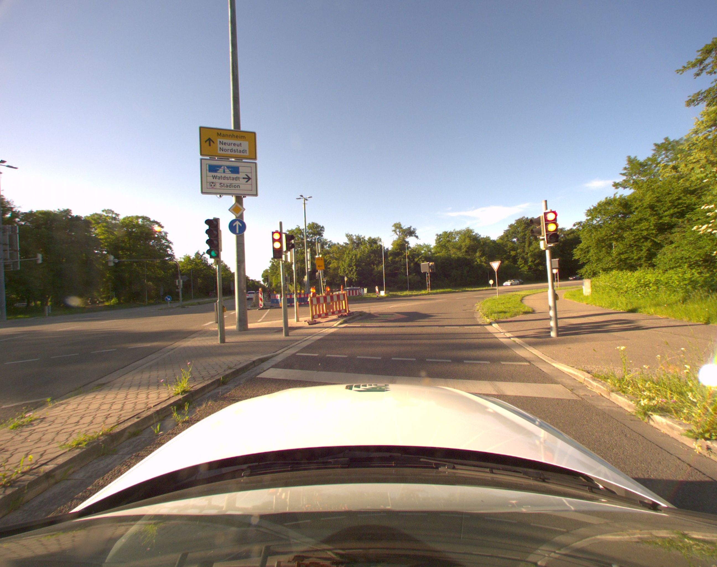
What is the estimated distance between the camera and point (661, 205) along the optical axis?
766 inches

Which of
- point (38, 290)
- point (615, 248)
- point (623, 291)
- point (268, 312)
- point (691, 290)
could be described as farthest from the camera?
point (38, 290)

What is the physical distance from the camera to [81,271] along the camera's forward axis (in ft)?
146

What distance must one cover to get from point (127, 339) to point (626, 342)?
1392 cm

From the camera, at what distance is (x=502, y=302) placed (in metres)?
16.3

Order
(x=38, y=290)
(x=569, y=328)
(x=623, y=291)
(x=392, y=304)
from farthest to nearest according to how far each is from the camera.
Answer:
(x=38, y=290) > (x=392, y=304) > (x=623, y=291) > (x=569, y=328)

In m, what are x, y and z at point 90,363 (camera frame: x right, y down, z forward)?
(-6.14, 1.80, 6.02)

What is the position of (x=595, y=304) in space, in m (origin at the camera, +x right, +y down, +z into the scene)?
(10.41, 1.01, 12.01)

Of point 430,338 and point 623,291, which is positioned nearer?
point 430,338

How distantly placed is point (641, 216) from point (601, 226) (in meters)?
3.16

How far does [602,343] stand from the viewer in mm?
5856

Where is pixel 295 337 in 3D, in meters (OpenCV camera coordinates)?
(-2.03, 1.61, 7.98)

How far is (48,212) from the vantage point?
153 ft

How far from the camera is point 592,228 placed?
903 inches

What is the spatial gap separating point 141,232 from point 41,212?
13.9 m

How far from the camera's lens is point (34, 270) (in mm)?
37806

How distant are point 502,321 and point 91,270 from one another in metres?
68.2

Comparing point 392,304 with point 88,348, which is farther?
point 392,304

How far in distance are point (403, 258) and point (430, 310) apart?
5300 cm

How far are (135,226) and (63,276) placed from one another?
59.4 feet

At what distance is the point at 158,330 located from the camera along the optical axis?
11261mm

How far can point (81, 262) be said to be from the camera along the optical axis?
48.2 meters

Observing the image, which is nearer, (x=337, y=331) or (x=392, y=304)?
(x=337, y=331)
